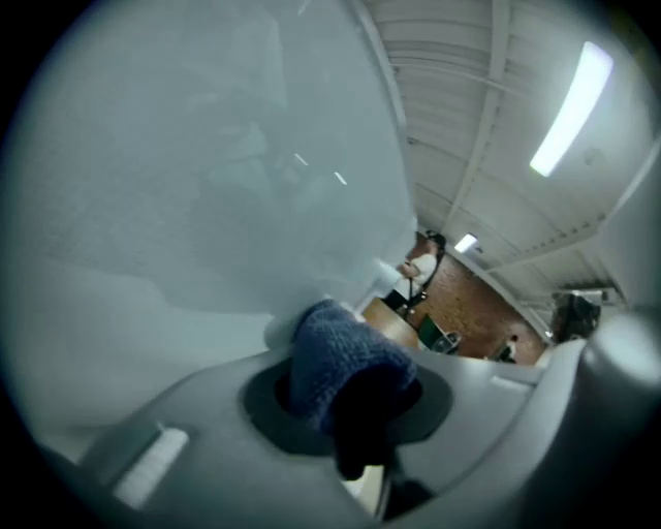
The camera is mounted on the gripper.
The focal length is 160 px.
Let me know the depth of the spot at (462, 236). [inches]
about 122.8in
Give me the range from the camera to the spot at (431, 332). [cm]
about 312.8cm
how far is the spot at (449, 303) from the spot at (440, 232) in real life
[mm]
about 1943mm
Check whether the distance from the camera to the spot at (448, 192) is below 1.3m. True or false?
false
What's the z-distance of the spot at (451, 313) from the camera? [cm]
about 339.8cm
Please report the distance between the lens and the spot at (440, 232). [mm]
about 3849mm
